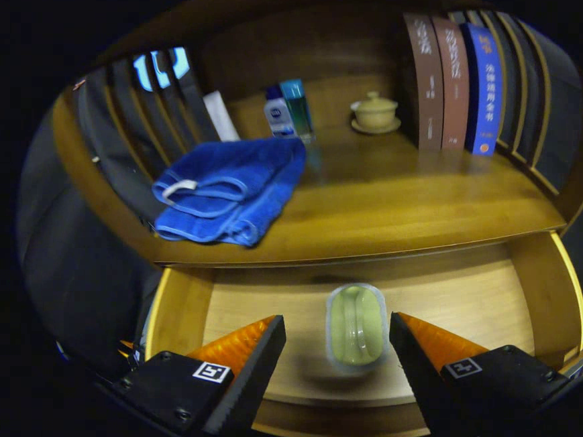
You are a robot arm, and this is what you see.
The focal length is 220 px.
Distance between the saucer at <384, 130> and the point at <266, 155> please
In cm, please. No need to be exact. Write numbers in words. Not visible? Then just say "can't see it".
Twenty centimetres.
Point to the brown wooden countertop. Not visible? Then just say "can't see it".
<386, 208>
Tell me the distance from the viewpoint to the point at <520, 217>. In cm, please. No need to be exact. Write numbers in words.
Thirteen centimetres.
